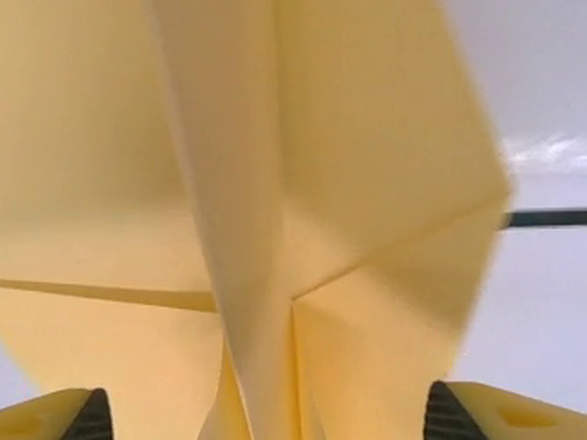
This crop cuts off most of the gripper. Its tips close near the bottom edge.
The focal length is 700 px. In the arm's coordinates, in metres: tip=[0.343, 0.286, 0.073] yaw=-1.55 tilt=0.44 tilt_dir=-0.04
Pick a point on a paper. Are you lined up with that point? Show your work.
Paper: pixel (236, 190)
Going straight down, the gripper lands at: (258, 324)
Offset right in the image ≈ -0.003 m
Offset up in the image ≈ 0.027 m
Image right, in the arm's axes = (cos(yaw), sin(yaw)) = (cos(-1.55), sin(-1.55)) = (0.021, -1.000)
Image up, in the arm's axes = (-sin(yaw), cos(yaw)) = (1.000, 0.021)
Move = offset right · image right + offset up · image up = -0.003 · (0.021, -1.000) + 0.027 · (1.000, 0.021) = (0.027, 0.004) m
New position = tip + move = (0.343, 0.286) + (0.027, 0.004) = (0.370, 0.290) m
Length of the move = √(0.027² + 0.004²) = 0.027 m
Lined up (within 0.02 m)? 0.027 ≥ 0.02, so no
